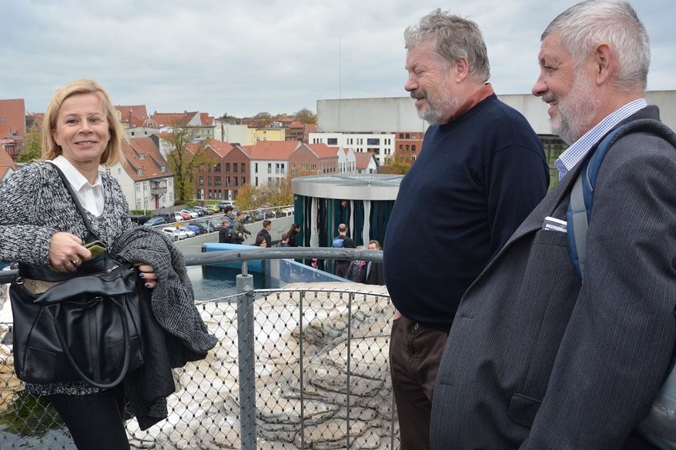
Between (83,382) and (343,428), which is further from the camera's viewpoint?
(343,428)

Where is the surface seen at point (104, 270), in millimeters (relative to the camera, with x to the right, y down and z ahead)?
(-803, 156, 2255)

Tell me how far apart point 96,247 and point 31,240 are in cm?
20

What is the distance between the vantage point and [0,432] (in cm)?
423

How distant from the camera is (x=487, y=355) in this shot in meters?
1.60

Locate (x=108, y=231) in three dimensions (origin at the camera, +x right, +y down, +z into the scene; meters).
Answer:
(-0.83, 0.02, 2.38)

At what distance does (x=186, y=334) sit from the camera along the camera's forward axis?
2318 mm

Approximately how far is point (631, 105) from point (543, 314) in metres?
0.56

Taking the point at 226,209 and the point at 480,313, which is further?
the point at 226,209

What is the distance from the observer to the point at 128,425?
5.78 metres

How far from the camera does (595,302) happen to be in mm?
1397

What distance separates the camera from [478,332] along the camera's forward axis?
1644 millimetres

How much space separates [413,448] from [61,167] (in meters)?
1.74

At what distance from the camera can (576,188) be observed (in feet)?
5.16

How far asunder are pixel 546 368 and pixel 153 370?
4.41 ft

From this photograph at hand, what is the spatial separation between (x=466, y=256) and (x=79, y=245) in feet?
4.33

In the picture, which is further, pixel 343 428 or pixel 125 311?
pixel 343 428

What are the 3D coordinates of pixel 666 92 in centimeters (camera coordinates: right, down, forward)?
(551, -222, 1168)

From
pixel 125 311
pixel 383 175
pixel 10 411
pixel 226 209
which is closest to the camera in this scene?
pixel 125 311

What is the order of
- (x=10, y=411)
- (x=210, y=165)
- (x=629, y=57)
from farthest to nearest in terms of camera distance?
(x=210, y=165) > (x=10, y=411) > (x=629, y=57)

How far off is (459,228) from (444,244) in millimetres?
75

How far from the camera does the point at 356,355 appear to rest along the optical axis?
5234 millimetres

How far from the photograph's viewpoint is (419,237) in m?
2.46
